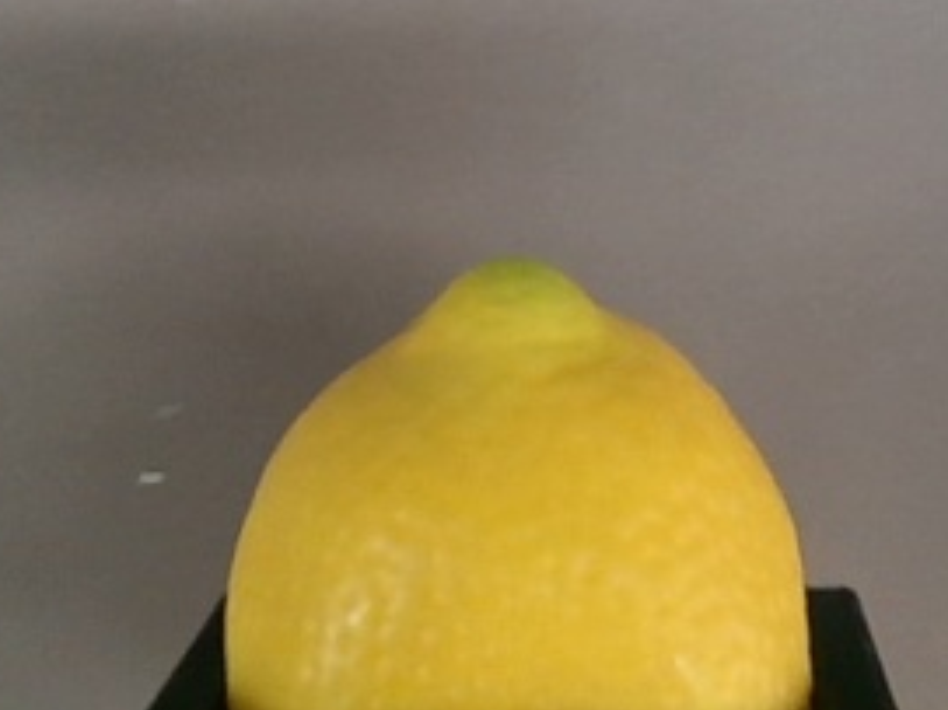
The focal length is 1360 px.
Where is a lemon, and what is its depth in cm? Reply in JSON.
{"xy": [515, 631], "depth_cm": 12.3}
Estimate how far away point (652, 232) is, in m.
0.270
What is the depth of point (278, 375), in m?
0.273
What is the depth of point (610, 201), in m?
0.269
